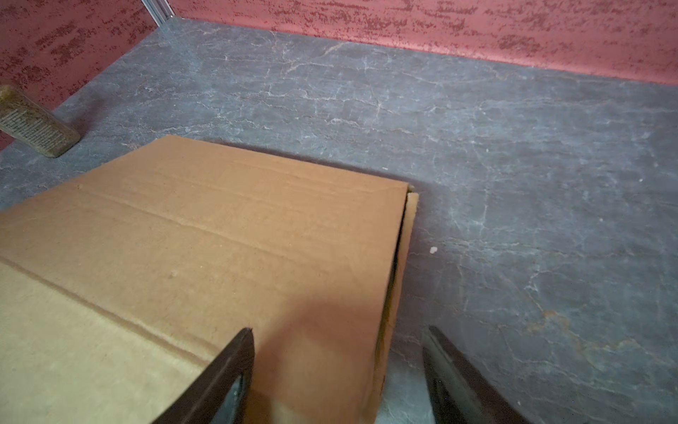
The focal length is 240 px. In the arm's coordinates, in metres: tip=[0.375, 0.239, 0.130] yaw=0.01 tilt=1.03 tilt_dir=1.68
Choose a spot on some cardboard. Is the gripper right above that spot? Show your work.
Cardboard: at (198, 240)
Where the gripper would land: (337, 344)
Gap right in the picture ≈ -0.088 m
Gap up in the picture ≈ 0.056 m
Picture right, in the arm's axes = (cos(yaw), sin(yaw)) = (cos(0.01), sin(0.01)) = (1.000, 0.010)
Picture up, in the arm's axes = (-sin(yaw), cos(yaw)) = (-0.010, 1.000)
Move = gap right × picture right + gap up × picture up = -0.088 × (1.000, 0.010) + 0.056 × (-0.010, 1.000) = (-0.089, 0.055) m
Goal = tip + move = (0.375, 0.239) + (-0.089, 0.055) = (0.286, 0.294) m
Distance to move = √((-0.089)² + 0.055²) = 0.105 m
Lined up (within 0.02 m)? 0.105 ≥ 0.02, so no
